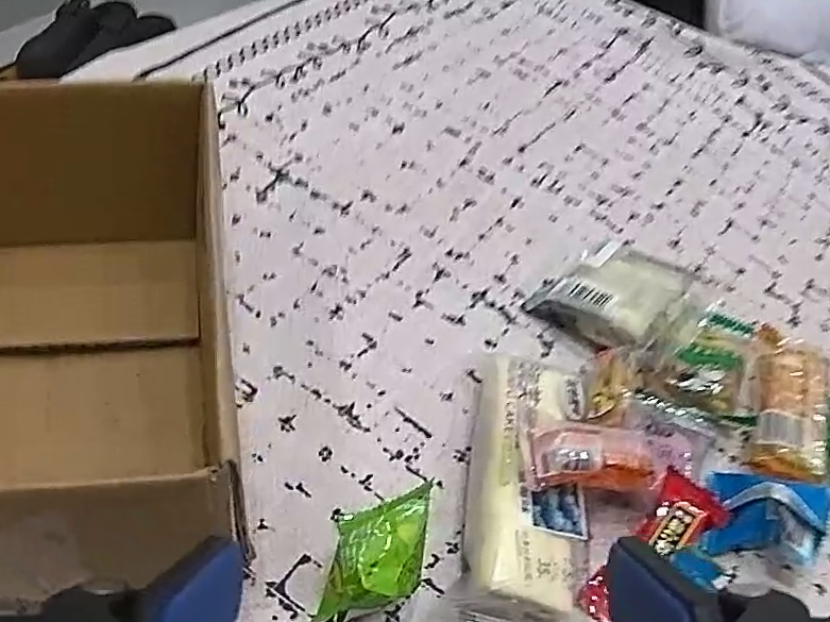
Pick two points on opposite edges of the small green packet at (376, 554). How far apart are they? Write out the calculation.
Real size ≈ 3.2 cm
Edge pixels: (336, 544), (423, 567)
Apparent size = sqrt((423 - 336)^2 + (567 - 544)^2) = 90 px
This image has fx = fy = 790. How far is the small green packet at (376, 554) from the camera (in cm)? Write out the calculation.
Depth = focal length * real size / apparent size = 790 * 3.2 / 90 = 28.1 cm
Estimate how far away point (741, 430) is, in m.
0.370
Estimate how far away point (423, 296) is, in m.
0.391
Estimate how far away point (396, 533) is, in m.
0.277
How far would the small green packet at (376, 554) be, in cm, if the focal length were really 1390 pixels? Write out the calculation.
Depth = focal length * real size / apparent size = 1390 * 3.2 / 90 = 49.4 cm
